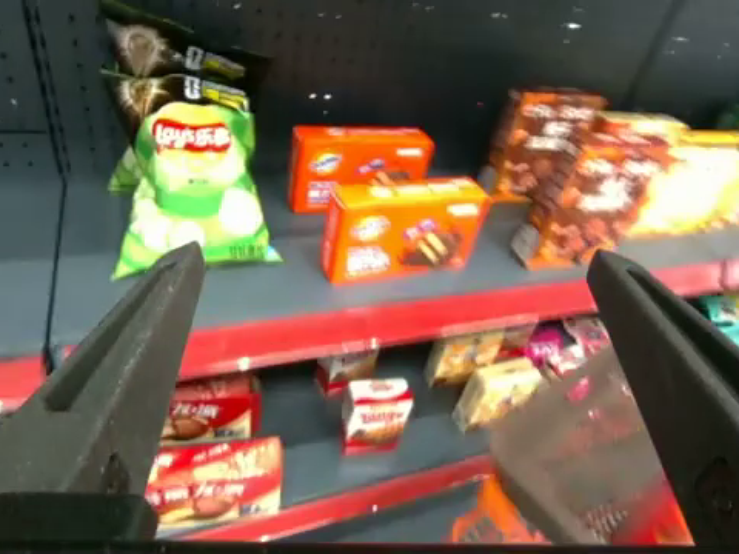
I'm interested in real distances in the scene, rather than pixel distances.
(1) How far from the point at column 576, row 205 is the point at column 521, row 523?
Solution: around 35.5 centimeters
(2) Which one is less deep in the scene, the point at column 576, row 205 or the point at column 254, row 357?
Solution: the point at column 254, row 357
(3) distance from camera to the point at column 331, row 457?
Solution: around 83.7 centimeters
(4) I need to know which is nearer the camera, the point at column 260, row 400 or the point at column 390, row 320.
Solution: the point at column 390, row 320
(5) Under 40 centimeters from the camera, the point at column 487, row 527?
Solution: no
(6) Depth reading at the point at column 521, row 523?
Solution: around 53.6 centimeters
